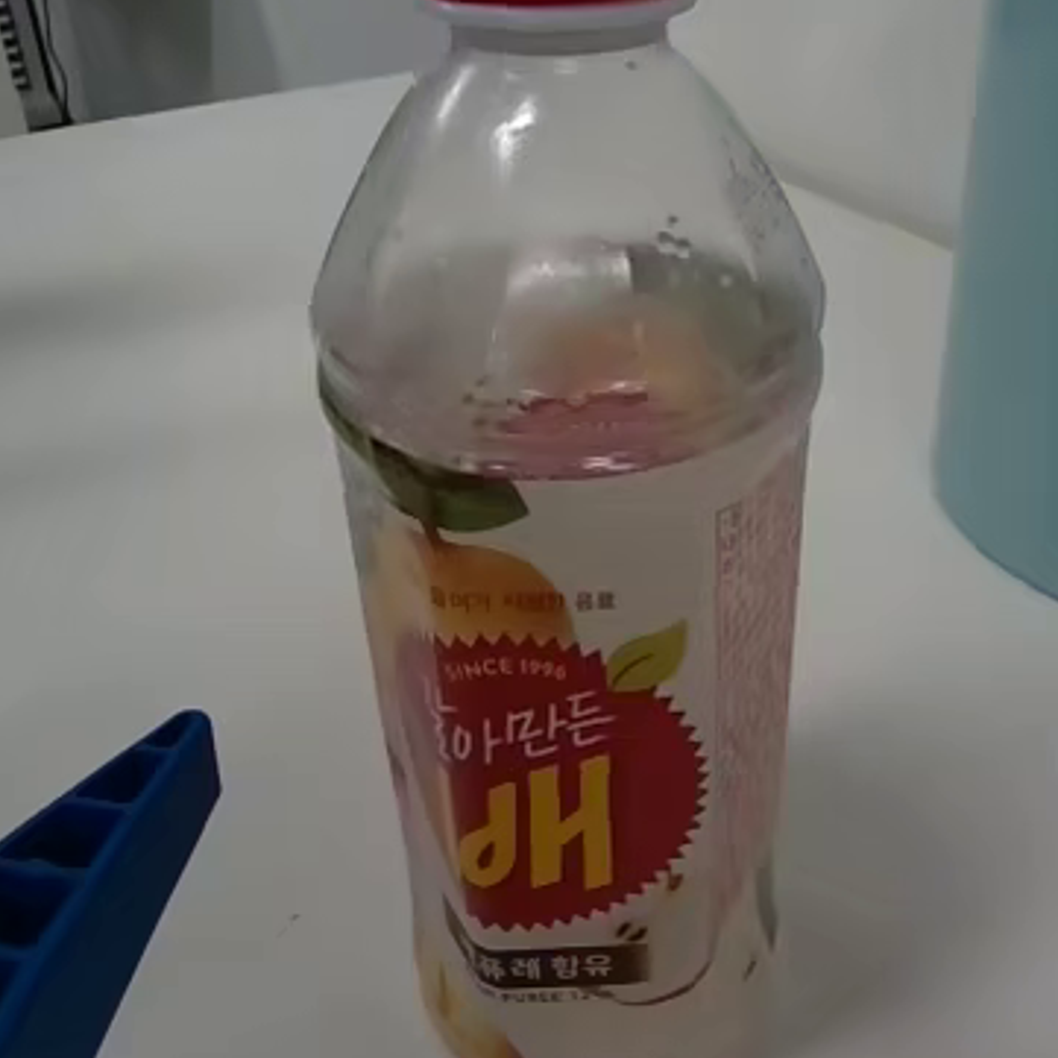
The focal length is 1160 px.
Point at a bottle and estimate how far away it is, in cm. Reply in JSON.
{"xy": [575, 487], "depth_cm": 13.2}
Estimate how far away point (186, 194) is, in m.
0.613
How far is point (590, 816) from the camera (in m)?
0.161
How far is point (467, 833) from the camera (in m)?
0.163
